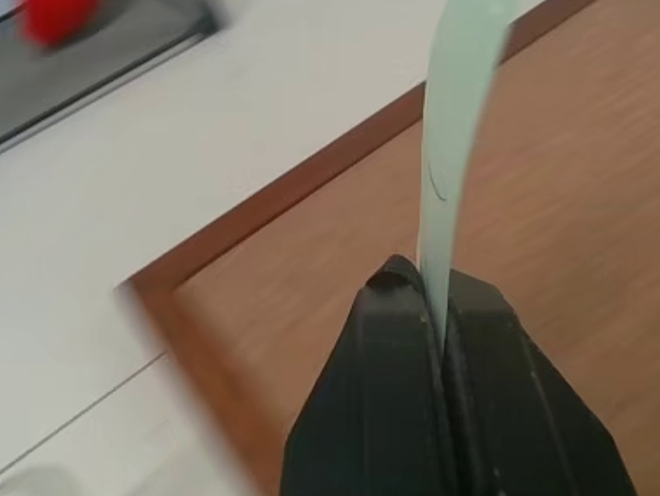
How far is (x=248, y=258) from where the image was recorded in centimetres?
25.7

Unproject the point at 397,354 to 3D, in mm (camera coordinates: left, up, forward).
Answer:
(-7, -11, 70)

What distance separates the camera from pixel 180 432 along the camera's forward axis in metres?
0.218

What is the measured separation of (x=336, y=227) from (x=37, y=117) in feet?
0.755

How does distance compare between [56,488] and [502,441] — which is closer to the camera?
[502,441]

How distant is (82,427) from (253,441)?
6.8 centimetres

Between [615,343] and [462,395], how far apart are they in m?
0.137

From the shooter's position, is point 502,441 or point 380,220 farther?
point 380,220

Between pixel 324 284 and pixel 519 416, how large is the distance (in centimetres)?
17.3

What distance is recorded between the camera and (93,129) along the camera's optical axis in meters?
0.375

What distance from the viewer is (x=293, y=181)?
28.0 centimetres

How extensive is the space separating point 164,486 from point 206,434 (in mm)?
19

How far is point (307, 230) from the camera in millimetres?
259

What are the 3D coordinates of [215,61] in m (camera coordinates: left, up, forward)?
(0.065, 0.106, 0.390)

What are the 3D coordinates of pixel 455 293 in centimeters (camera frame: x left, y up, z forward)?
(-1.5, -0.5, 8.1)

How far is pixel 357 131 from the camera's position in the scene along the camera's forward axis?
11.46 inches

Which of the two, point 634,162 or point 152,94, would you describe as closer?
point 634,162

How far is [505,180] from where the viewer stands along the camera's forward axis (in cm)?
24.4

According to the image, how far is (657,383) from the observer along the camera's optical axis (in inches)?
6.89

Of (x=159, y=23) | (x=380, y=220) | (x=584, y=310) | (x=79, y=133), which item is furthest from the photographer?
(x=159, y=23)

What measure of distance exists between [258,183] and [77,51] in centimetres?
21.7

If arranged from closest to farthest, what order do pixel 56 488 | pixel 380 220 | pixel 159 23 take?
pixel 56 488 → pixel 380 220 → pixel 159 23

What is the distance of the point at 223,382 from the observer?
220mm
